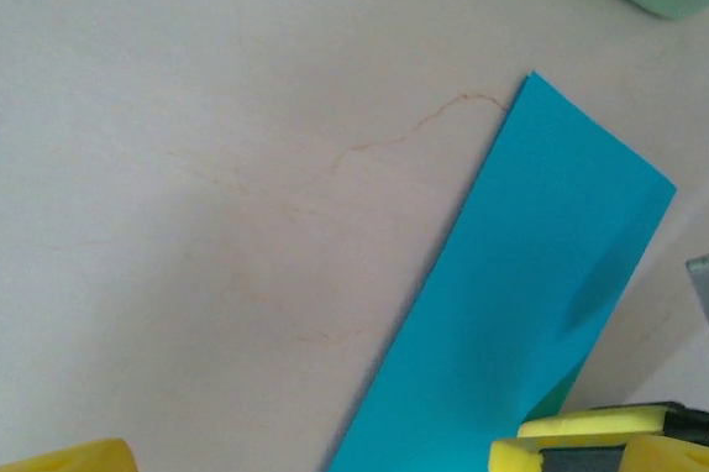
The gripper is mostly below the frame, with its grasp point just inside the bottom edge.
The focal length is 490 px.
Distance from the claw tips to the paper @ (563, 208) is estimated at 17 centimetres.
